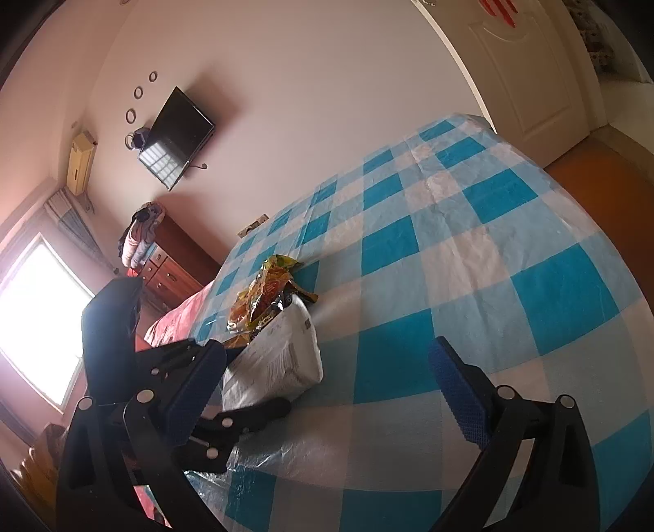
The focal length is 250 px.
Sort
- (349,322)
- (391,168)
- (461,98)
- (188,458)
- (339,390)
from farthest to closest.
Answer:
(461,98), (391,168), (349,322), (339,390), (188,458)

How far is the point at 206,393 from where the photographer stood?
0.081 meters

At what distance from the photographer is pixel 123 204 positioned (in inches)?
72.74

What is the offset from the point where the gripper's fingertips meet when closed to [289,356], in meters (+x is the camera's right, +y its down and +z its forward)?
(-0.029, 0.024, 0.041)

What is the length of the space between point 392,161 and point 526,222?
0.246 metres

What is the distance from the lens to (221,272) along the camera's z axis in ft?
1.757

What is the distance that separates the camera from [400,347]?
0.147 m

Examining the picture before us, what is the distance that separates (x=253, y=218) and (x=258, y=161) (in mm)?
472

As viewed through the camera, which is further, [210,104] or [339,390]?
[210,104]

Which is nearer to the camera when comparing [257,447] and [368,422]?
[368,422]

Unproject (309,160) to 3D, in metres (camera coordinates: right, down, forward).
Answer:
(-0.119, -0.659, 1.399)

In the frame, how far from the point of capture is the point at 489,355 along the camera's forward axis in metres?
0.106

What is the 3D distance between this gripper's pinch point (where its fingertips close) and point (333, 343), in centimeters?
6.0

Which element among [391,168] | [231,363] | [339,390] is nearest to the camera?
[339,390]

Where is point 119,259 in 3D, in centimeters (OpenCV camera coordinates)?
(-238.5, -12.9, 212.9)

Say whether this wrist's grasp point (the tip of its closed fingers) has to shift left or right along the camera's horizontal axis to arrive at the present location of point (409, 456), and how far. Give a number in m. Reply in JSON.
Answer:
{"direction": "right", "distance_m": 0.039}

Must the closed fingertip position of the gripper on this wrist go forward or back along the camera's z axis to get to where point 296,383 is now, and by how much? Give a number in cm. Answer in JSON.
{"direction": "forward", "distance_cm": 2.8}

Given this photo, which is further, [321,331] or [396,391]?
[321,331]

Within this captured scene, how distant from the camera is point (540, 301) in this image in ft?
0.329

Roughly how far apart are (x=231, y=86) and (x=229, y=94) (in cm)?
4.9

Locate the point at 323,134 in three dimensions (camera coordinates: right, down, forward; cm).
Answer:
(-3.4, -76.2, 126.9)

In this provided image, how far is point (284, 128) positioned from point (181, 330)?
1.172 m

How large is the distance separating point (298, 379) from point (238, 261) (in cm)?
39.8

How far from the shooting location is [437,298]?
15.2cm

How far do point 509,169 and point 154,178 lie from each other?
2255 millimetres

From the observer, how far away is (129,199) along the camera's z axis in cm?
179.7

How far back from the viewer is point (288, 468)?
130 mm
